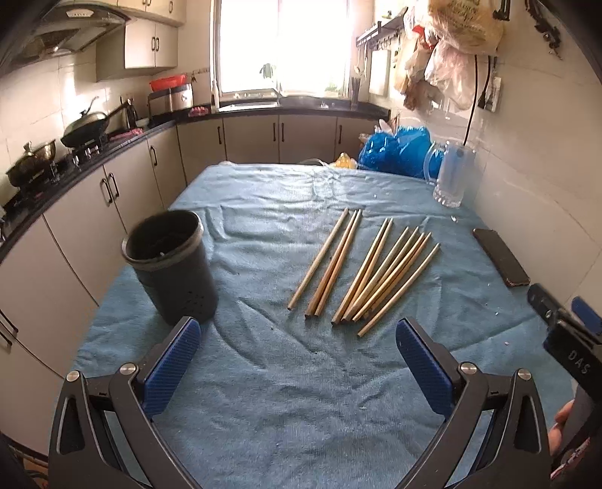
**How much distance separates the camera from the black holder @ <171, 265> in mm?**
166 millimeters

**From the camera's point of view, is the chopsticks @ <367, 273> or the blue plastic bag @ <397, 150> farther away?**
the blue plastic bag

**The spot at <280, 345> from the black holder @ <171, 265>, distance in mm?**
127 millimeters

**depth from camera for the blue cloth @ <286, 398>
[mm]**
172 millimeters

**does the spot at <189, 70> sit closer to the lens than the spot at <280, 345> does
Reply YES or NO.**
NO

